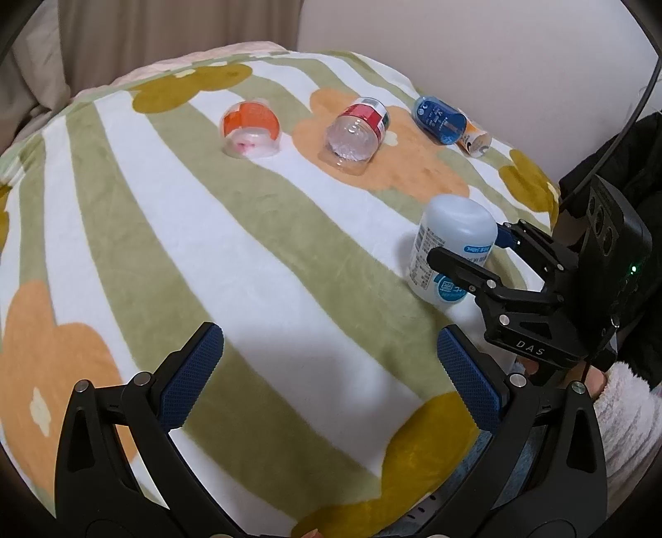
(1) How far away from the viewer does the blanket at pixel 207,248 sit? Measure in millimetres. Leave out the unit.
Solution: 190
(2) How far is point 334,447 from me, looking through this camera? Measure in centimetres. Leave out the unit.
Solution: 14.2
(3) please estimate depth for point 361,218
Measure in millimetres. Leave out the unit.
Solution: 237
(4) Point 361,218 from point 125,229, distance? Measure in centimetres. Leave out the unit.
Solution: 22.9
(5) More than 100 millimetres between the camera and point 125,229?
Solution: yes
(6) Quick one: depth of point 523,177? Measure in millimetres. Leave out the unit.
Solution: 376
